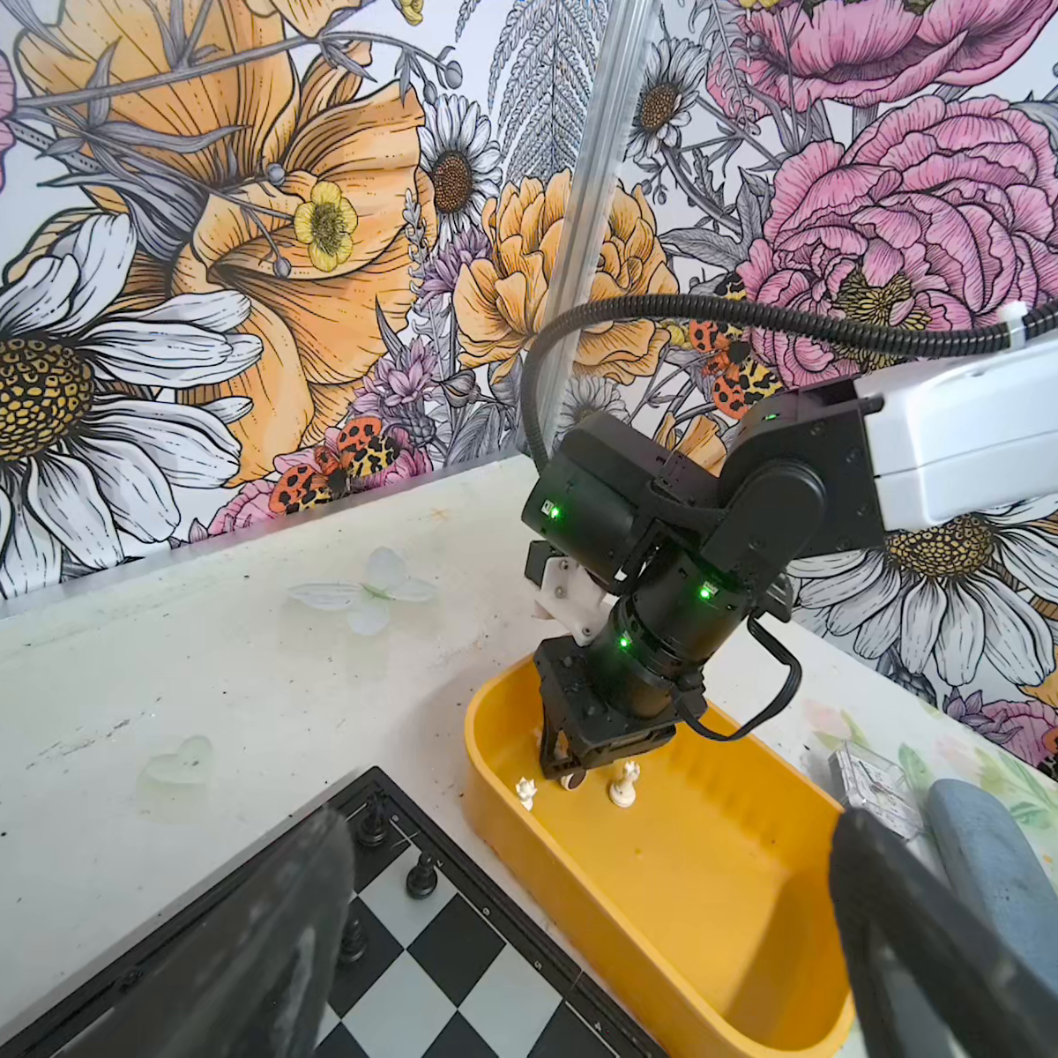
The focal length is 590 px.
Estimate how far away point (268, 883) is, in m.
0.078
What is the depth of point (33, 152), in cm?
34.5
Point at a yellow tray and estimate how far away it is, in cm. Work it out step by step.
Pixel: (682, 887)
Edges: (574, 945), (781, 759)
Apparent size = √((781 − 574)² + (945 − 759)²) = 278 px
True size ≈ 16.9 cm
Depth = focal length × true size ÷ apparent size = 590 × 16.9 ÷ 278 = 35.9 cm
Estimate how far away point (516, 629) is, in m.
0.532
